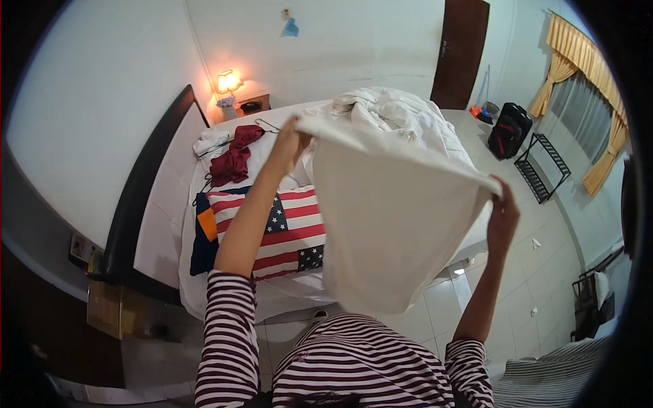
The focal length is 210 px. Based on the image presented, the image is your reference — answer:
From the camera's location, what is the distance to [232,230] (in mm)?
335

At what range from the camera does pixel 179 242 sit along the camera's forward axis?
3.309 ft

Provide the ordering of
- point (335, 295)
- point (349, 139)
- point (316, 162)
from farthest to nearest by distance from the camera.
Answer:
point (335, 295), point (316, 162), point (349, 139)

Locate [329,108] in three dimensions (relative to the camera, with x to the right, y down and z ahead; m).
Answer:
(0.087, -0.743, 1.482)

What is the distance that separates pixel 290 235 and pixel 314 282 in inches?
10.87

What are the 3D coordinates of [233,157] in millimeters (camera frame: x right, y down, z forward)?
(-544, -306, 1234)

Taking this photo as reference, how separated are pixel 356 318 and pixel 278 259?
41.2 centimetres

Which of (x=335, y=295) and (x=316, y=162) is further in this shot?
(x=335, y=295)

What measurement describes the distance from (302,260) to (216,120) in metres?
1.858

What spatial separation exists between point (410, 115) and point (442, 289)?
3.974 ft

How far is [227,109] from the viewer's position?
181.4 centimetres

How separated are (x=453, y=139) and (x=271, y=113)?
1.430m

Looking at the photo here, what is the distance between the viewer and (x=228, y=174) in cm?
120.3

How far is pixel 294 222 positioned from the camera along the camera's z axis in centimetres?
75.0

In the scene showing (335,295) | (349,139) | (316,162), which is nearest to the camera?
(349,139)

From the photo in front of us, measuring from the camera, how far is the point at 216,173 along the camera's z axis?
1.221m

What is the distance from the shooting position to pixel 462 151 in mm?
1051

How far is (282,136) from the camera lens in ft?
1.311

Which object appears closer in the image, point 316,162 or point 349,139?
point 349,139

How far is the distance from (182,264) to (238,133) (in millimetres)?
955

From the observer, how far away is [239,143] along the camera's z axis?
132.5cm

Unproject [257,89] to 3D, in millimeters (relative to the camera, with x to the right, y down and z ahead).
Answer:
(-711, -1346, 2080)
